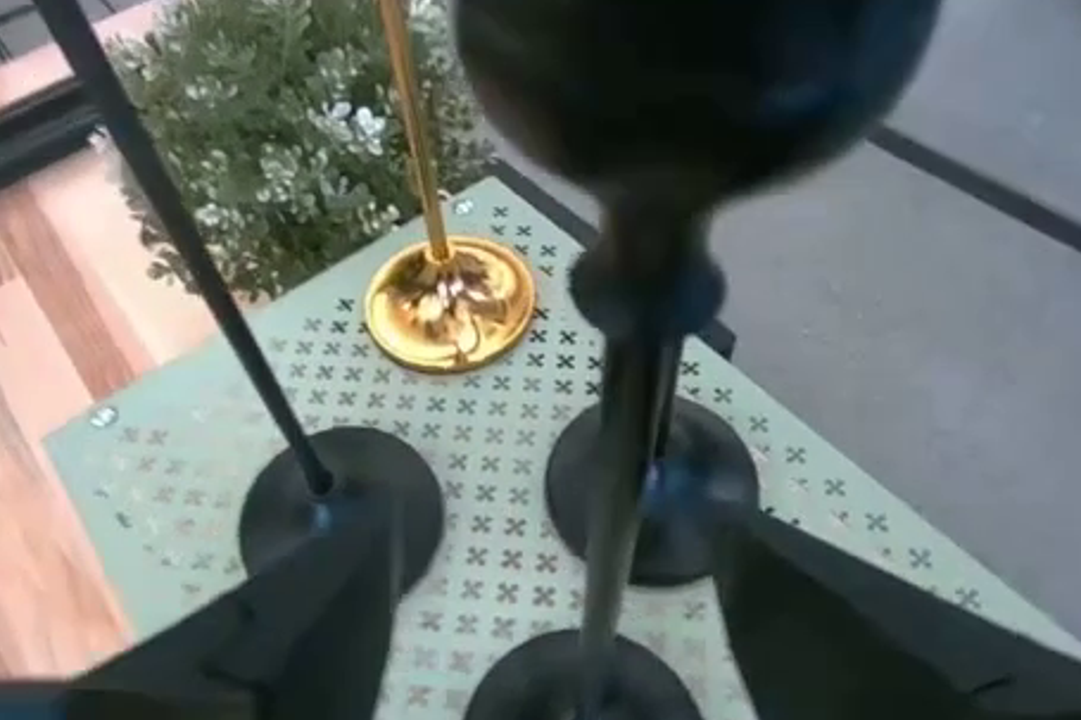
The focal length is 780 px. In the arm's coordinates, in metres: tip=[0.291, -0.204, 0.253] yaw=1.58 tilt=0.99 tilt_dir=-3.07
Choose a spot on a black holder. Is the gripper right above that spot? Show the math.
Black holder: pixel (350, 485)
Going straight down, the gripper lands at: (559, 530)
Error right in the image ≈ -0.063 m
Error up in the image ≈ 0.072 m
Image right, in the arm's axes = (cos(yaw), sin(yaw)) = (cos(1.58), sin(1.58)) = (-0.009, 1.000)
Image up, in the arm's axes = (-sin(yaw), cos(yaw)) = (-1.000, -0.009)
Move = error right × image right + error up × image up = -0.063 × (-0.009, 1.000) + 0.072 × (-1.000, -0.009) = (-0.071, -0.064) m
Target = tip + move = (0.291, -0.204) + (-0.071, -0.064) = (0.220, -0.268) m
Length of the move = √((-0.071)² + (-0.064)²) = 0.096 m
Lined up (within 0.02 m)? 0.096 ≥ 0.02, so no
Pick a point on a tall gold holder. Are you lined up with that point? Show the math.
Tall gold holder: pixel (450, 298)
Going straight down, the gripper lands at: (559, 530)
Error right in the image ≈ -0.035 m
Error up in the image ≈ 0.152 m
Image right, in the arm's axes = (cos(yaw), sin(yaw)) = (cos(1.58), sin(1.58)) = (-0.009, 1.000)
Image up, in the arm's axes = (-sin(yaw), cos(yaw)) = (-1.000, -0.009)
Move = error right × image right + error up × image up = -0.035 × (-0.009, 1.000) + 0.152 × (-1.000, -0.009) = (-0.152, -0.036) m
Target = tip + move = (0.291, -0.204) + (-0.152, -0.036) = (0.139, -0.240) m
Length of the move = √((-0.152)² + (-0.036)²) = 0.156 m
Lined up (within 0.02 m)? 0.156 ≥ 0.02, so no
